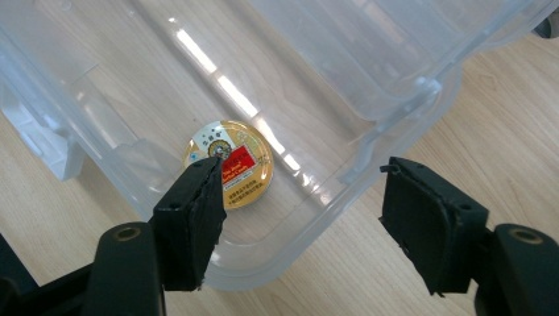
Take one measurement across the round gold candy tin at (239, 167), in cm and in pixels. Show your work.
Actual size ≈ 6.8 cm
Edges: (202, 128), (262, 191)
Size in pixels = sqrt((262 - 202)^2 + (191 - 128)^2) = 87 px
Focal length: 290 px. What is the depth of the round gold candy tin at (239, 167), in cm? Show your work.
Depth = focal length * actual size / size in pixels = 290 * 6.8 / 87 = 22.7 cm
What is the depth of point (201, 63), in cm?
26.1
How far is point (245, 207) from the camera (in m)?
0.242
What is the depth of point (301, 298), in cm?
23.3
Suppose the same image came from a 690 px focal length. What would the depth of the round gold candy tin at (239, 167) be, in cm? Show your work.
Depth = focal length * actual size / size in pixels = 690 * 6.8 / 87 = 53.9 cm
